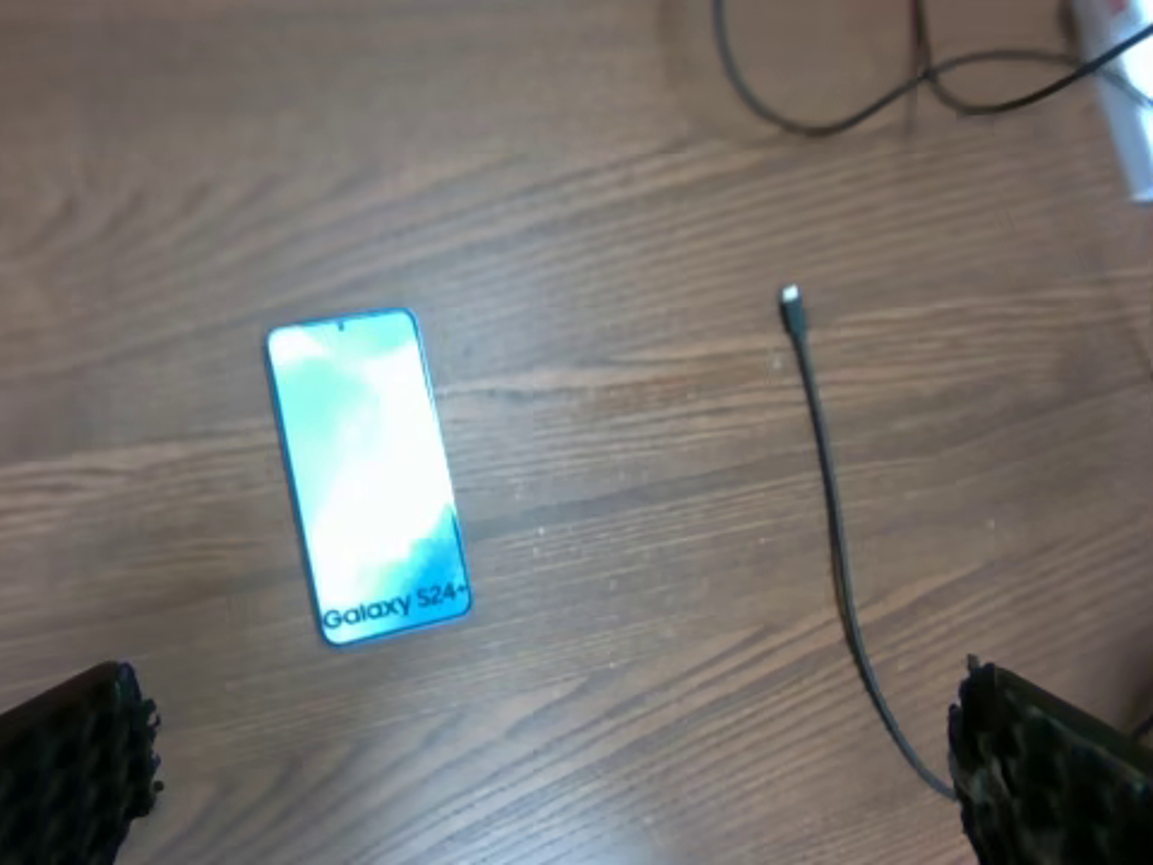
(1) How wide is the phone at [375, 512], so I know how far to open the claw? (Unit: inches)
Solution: 3.0 in.
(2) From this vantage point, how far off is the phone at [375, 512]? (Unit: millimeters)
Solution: 382 mm.
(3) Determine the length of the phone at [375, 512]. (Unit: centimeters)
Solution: 15.5 cm.
